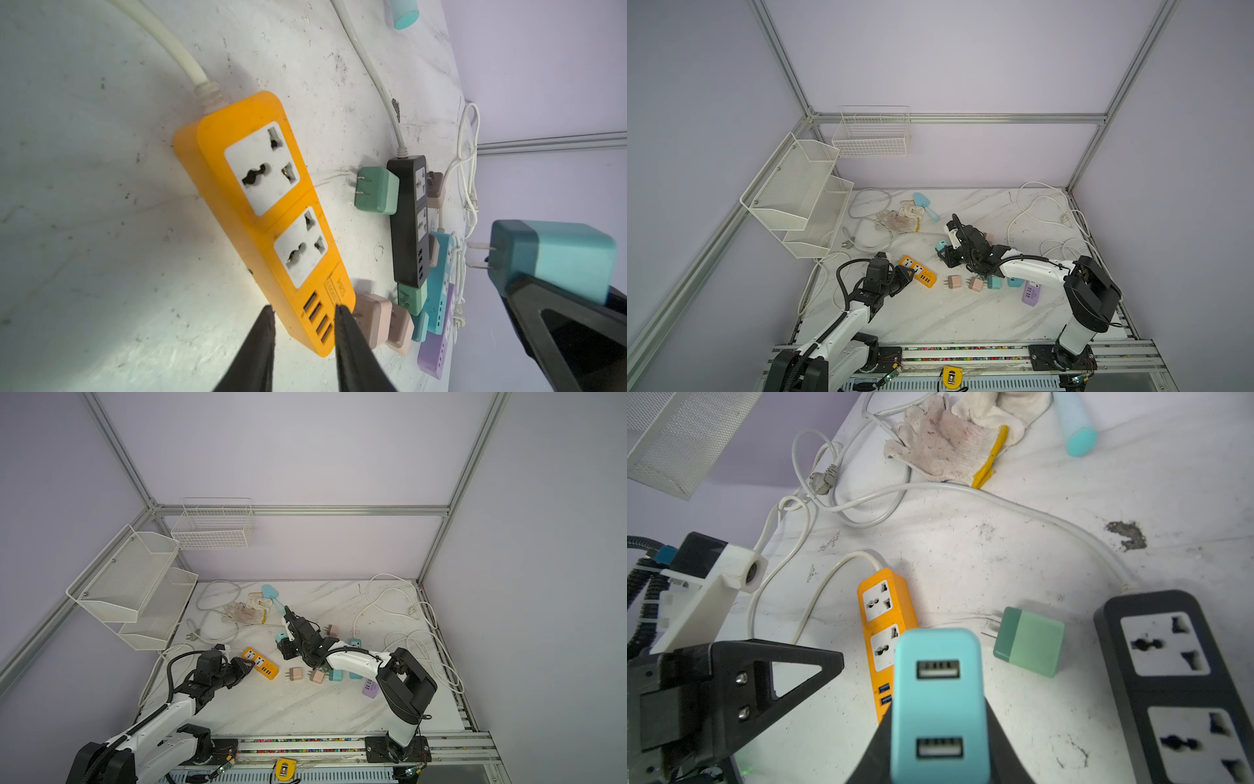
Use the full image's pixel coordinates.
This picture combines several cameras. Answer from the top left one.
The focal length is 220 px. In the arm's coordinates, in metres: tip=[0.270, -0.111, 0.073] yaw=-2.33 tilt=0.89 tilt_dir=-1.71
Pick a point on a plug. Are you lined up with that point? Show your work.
Plug: pixel (555, 258)
Where the gripper would land, going straight down: (238, 281)
Gap right in the image ≈ 0.113 m
Gap up in the image ≈ 0.018 m
Image right, in the arm's axes = (cos(yaw), sin(yaw)) = (cos(-2.33), sin(-2.33)) = (-0.688, -0.725)
Image up, in the arm's axes = (-sin(yaw), cos(yaw)) = (0.725, -0.688)
Move = gap right × image right + gap up × image up = 0.113 × (-0.688, -0.725) + 0.018 × (0.725, -0.688) = (-0.065, -0.094) m
Goal = tip + move = (0.270, -0.111) + (-0.065, -0.094) = (0.205, -0.205) m
Length of the move = √((-0.065)² + (-0.094)²) = 0.114 m
Lined up (within 0.02 m)? 0.114 ≥ 0.02, so no
